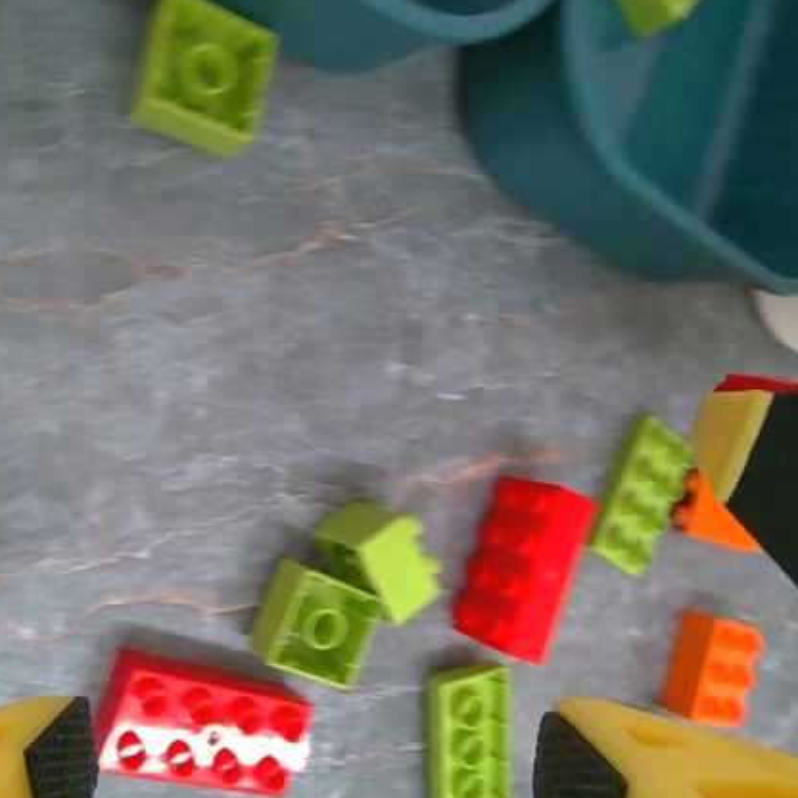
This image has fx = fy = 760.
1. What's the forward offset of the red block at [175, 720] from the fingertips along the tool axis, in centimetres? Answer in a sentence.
In the gripper's forward direction, the gap from the tips to the red block at [175, 720] measures 9.8 cm.
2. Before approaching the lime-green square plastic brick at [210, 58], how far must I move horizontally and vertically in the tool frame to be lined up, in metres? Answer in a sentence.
Aligning the claw with the lime-green square plastic brick at [210, 58] in gripper coordinates takes 0.031 m left and 0.080 m up.
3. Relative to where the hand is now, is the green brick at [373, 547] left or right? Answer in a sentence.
Compared with the jaws, the green brick at [373, 547] is off to the right.
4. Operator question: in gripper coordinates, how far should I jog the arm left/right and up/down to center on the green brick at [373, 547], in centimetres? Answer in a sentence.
The sideways and vertical offset from the gripper's axis to the green brick at [373, 547] is 1.8 cm right and 5.7 cm down.
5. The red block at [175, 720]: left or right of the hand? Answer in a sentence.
Aligning the TCP with the red block at [175, 720] requires a shift to the left.
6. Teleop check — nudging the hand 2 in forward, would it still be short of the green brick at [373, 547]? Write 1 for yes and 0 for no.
1
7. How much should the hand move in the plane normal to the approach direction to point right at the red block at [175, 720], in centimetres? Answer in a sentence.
To line the gripper up with the red block at [175, 720] in its own frame, it should move 4.1 cm left and 9.8 cm down.
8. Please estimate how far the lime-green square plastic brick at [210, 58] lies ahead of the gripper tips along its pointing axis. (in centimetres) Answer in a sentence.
The forward offset of the lime-green square plastic brick at [210, 58] from the gripper's fingertips along the tool axis is 16.9 cm.
